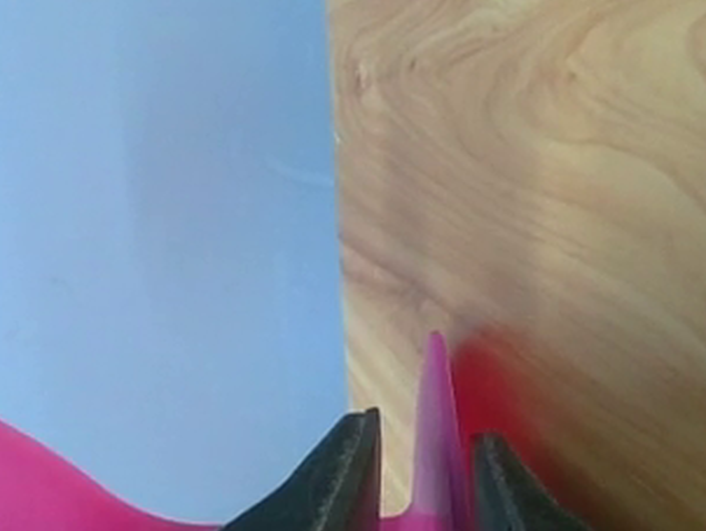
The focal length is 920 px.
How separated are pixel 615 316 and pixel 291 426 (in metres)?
0.263

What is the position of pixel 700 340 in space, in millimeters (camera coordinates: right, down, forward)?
(38, 8, 98)

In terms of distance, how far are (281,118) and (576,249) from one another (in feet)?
0.747

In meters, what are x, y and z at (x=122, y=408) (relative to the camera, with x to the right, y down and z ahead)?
(-0.087, 0.054, 0.350)

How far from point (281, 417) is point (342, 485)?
0.261m

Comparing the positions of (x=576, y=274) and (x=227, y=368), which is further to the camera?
(x=227, y=368)

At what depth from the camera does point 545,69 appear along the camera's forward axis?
131mm

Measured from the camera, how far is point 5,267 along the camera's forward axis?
0.330 m

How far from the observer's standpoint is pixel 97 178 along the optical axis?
0.331 m

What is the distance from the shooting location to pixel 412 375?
22.1 centimetres

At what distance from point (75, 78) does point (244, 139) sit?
0.060m

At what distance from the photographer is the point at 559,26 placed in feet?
0.413

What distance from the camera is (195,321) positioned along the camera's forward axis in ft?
1.149

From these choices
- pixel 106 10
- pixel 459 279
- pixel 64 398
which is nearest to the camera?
pixel 459 279

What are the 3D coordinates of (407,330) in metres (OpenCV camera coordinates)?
(0.014, 0.016, 0.222)

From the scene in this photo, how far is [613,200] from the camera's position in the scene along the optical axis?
11.5 centimetres

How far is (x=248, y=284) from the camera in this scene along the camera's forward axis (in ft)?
1.154

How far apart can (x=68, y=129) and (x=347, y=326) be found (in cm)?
12.1

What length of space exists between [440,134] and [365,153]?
65 mm

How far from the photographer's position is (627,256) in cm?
11.3

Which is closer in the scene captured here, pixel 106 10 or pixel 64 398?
pixel 106 10

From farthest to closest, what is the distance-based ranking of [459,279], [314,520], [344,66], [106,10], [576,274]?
[106,10], [344,66], [459,279], [576,274], [314,520]
